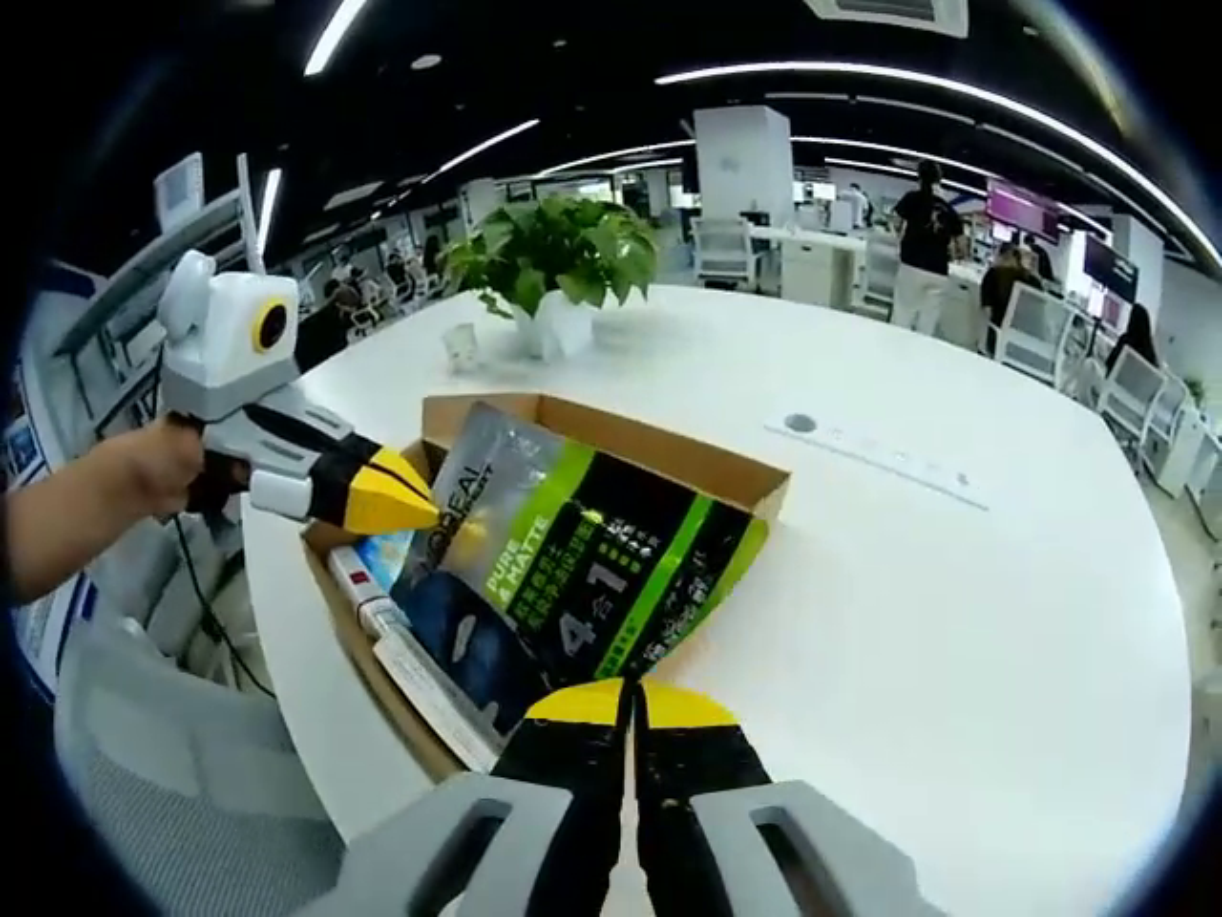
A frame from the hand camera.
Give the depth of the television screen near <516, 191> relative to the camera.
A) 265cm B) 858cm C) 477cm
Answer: C) 477cm
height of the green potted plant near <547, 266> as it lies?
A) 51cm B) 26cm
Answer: B) 26cm
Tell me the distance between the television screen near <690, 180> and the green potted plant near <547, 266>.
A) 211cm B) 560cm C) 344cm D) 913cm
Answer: B) 560cm
